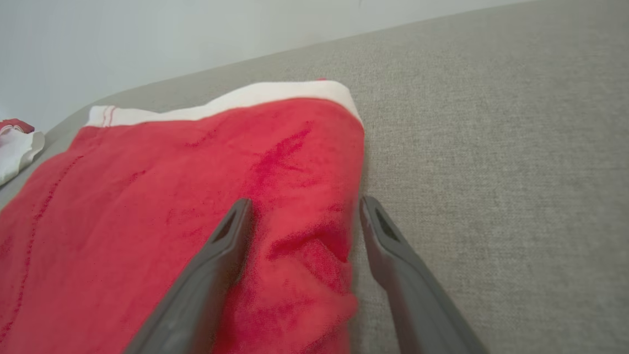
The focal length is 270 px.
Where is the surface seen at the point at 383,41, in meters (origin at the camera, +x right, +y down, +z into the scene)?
(0.069, -0.133, 0.273)

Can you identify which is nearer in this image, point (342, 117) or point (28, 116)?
point (342, 117)

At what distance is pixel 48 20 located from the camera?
22.59 inches

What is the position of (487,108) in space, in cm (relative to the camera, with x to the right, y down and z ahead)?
(10.0, -3.9, 15.5)

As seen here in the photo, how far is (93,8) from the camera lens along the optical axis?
0.54m

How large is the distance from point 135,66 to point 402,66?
63.4 centimetres

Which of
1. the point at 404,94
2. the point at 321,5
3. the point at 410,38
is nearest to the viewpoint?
the point at 404,94

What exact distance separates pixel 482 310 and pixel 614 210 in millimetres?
68

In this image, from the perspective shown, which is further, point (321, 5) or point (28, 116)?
point (28, 116)

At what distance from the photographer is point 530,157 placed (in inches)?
4.90

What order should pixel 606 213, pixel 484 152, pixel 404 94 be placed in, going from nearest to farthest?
pixel 606 213
pixel 484 152
pixel 404 94

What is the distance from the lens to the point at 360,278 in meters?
0.11

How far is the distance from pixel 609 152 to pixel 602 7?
0.619 ft

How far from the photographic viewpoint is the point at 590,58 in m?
0.16

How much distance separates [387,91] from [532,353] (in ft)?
0.55

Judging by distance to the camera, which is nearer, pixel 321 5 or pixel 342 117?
pixel 342 117

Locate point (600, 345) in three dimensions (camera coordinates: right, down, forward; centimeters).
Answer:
(9.1, 5.3, 7.4)

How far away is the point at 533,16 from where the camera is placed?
8.96 inches

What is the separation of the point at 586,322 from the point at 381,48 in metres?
0.25

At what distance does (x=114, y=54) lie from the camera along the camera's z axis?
1.975 feet

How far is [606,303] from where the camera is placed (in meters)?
0.08

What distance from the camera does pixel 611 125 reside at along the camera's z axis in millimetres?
123

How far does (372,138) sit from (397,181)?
3.8 cm
